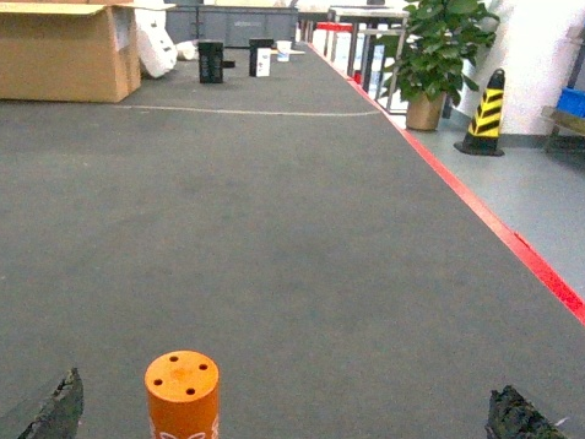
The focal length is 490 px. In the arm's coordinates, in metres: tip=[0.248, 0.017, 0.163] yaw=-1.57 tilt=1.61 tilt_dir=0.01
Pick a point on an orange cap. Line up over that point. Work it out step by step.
Orange cap: pixel (183, 416)
Going straight down, the gripper lands: below the picture
Offset right in the picture ≈ -0.033 m
Offset up in the picture ≈ 0.136 m
Picture right, in the arm's axes = (cos(yaw), sin(yaw)) = (cos(-1.57), sin(-1.57)) = (0.001, -1.000)
Picture up, in the arm's axes = (-sin(yaw), cos(yaw)) = (1.000, 0.001)
Move = offset right × picture right + offset up × picture up = -0.033 × (0.001, -1.000) + 0.136 × (1.000, 0.001) = (0.136, 0.033) m
Goal = tip + move = (0.248, 0.017) + (0.136, 0.033) = (0.384, 0.050) m
Length of the move = √(0.136² + 0.033²) = 0.140 m
Lined up before the move (within 0.02 m)? 0.140 ≥ 0.02, so no
